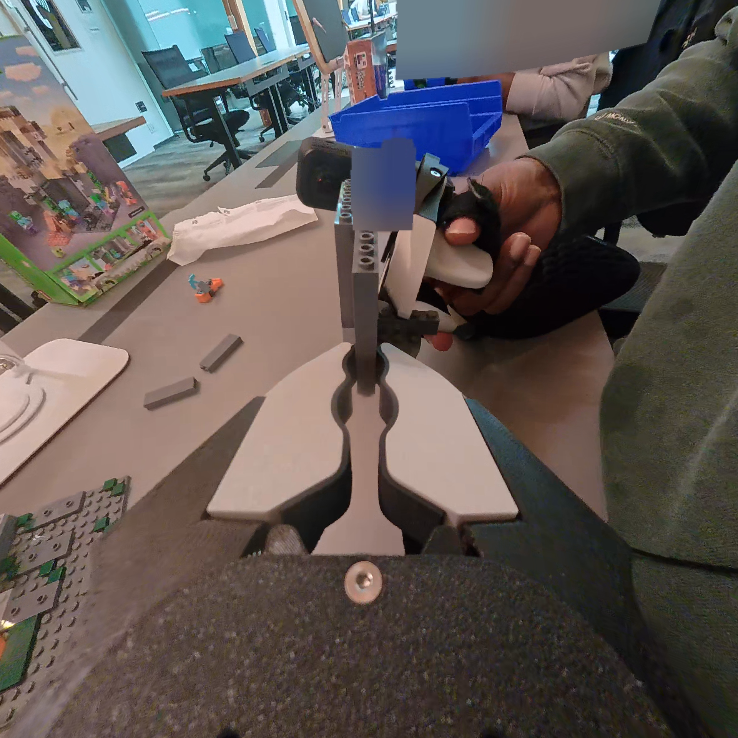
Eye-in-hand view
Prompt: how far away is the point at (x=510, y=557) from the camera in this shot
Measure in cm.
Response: The camera is 5.6 cm from the point at (x=510, y=557).

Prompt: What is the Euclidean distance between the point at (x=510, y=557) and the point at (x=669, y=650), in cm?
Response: About 12.2 cm, straight-line.

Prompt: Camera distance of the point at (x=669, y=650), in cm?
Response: About 11.3 cm.

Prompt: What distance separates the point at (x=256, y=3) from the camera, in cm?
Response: 443.1 cm or so.

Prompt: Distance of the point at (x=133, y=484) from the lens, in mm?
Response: That's 252 mm.

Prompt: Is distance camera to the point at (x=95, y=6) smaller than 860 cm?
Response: yes

